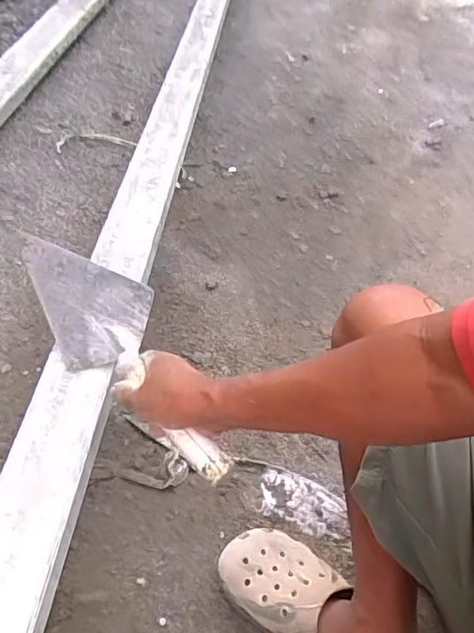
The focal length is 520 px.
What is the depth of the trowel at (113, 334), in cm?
59.5
